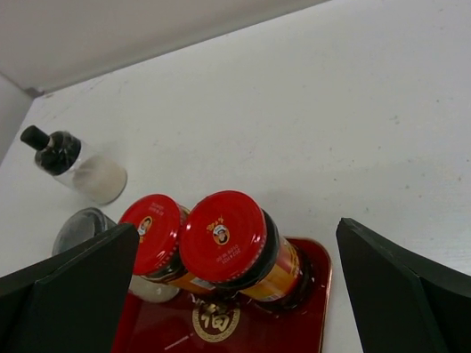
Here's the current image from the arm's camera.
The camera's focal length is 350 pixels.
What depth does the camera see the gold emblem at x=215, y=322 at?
Its depth is about 35.7 centimeters.
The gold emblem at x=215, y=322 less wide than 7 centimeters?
Yes
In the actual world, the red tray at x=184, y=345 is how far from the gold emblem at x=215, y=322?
The distance is about 4.1 centimeters.
